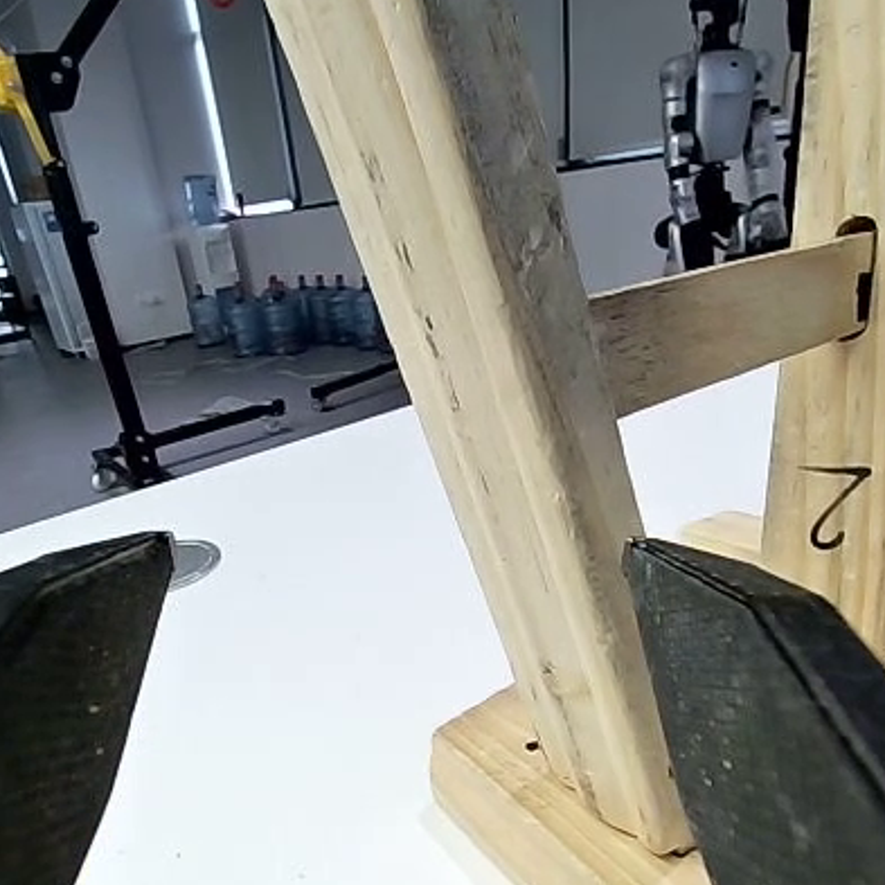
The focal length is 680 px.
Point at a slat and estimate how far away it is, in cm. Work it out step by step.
Location: (681, 334)
Edge pixels: (730, 264), (756, 369)
Span in the image = √((756 - 730)² + (369 - 264)²) = 108 px
True span ≈ 2.5 cm
Distance = focal length · true span / span in the image = 680 · 2.5 / 108 = 15.7 cm
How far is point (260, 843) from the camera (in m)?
0.20
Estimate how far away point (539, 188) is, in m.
0.11
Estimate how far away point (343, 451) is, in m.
0.50
